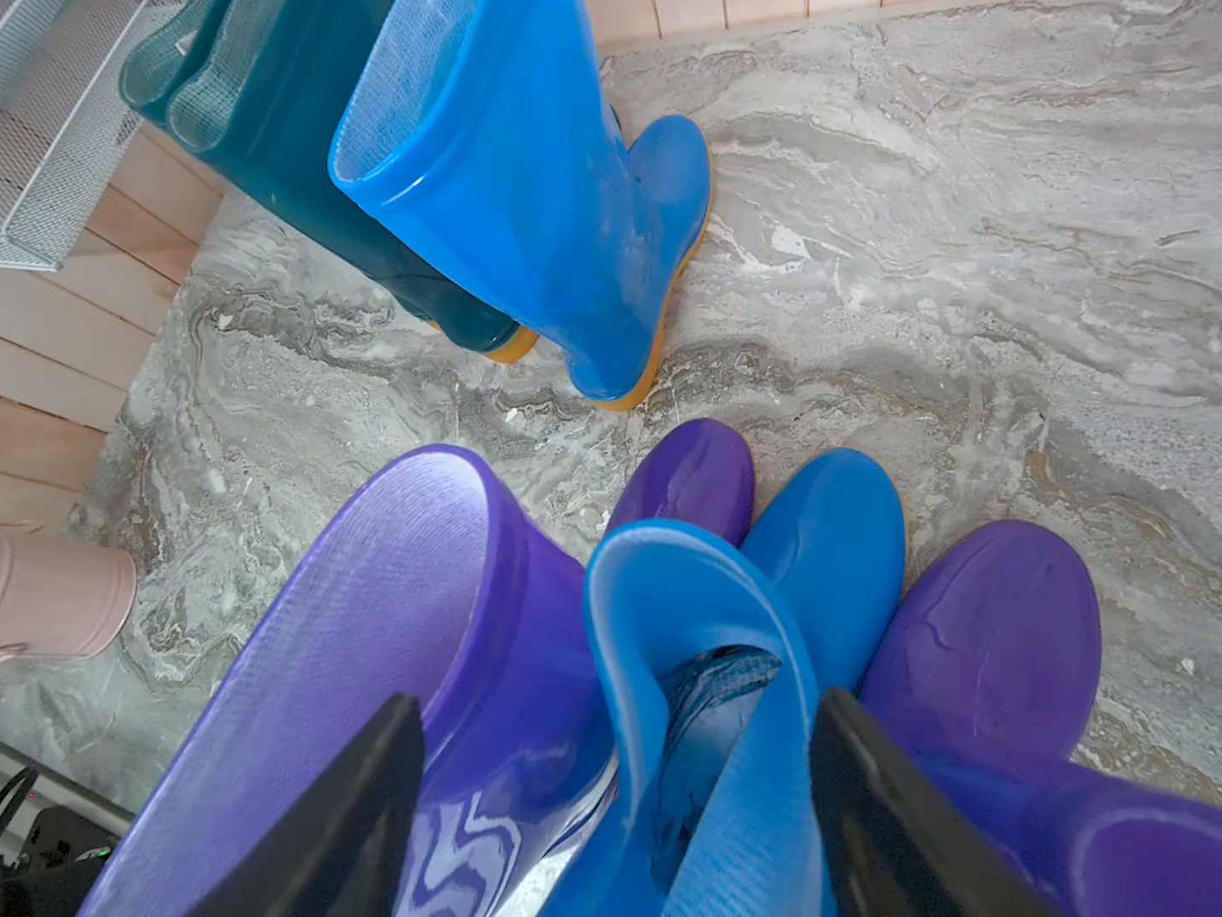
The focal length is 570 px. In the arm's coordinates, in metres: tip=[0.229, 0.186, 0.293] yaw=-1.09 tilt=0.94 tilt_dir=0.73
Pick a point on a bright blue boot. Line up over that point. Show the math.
Bright blue boot: pixel (481, 157)
Spot straight below the gripper: (775, 696)
Gap right in the picture ≈ -0.069 m
Gap up in the picture ≈ 0.176 m
Picture right, in the arm's axes = (cos(yaw), sin(yaw)) = (cos(-1.09), sin(-1.09)) = (0.462, -0.887)
Picture up, in the arm's axes = (-sin(yaw), cos(yaw)) = (0.887, 0.462)
Move = gap right × picture right + gap up × picture up = -0.069 × (0.462, -0.887) + 0.176 × (0.887, 0.462) = (0.124, 0.143) m
Target = tip + move = (0.229, 0.186) + (0.124, 0.143) = (0.353, 0.329) m
Length of the move = √(0.124² + 0.143²) = 0.189 m
Lined up before moving (within 0.02 m)? 0.189 ≥ 0.02, so no
